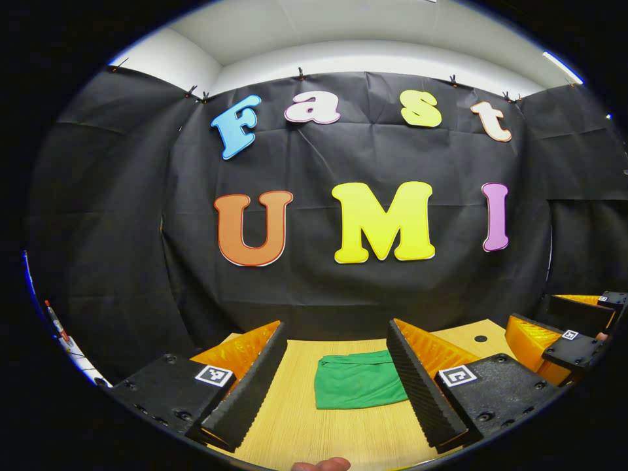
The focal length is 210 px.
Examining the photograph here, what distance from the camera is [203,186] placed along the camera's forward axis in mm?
756

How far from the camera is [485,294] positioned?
1.853 ft

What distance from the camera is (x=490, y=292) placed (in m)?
0.560

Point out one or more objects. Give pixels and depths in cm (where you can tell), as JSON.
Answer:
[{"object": "wooden table", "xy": [344, 438]}, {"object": "green shirt", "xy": [358, 381], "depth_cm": 40.6}]

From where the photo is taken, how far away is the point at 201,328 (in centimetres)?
71.6

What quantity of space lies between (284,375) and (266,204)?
2.055ft

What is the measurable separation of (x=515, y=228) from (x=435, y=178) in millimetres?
408

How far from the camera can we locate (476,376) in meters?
0.043

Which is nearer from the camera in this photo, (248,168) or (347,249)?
(347,249)

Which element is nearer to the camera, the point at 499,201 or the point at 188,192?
the point at 499,201

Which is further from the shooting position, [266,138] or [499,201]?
[266,138]

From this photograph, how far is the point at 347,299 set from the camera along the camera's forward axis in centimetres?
64.9

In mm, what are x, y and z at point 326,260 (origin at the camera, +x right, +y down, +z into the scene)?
(38, 93, 672)

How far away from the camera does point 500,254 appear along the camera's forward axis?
0.550 metres

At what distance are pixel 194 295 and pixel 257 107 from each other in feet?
3.105

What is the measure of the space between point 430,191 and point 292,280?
0.583 m

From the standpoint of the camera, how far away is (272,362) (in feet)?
0.342

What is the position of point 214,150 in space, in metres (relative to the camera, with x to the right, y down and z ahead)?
(-0.452, -0.422, 0.786)
